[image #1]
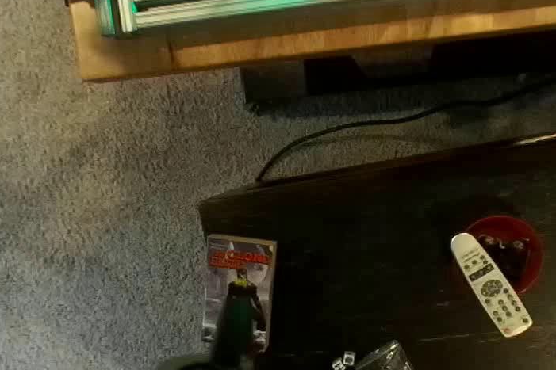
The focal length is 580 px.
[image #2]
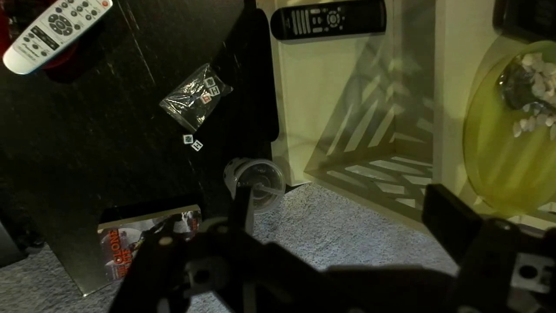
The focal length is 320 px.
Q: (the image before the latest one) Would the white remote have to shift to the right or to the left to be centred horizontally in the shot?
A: left
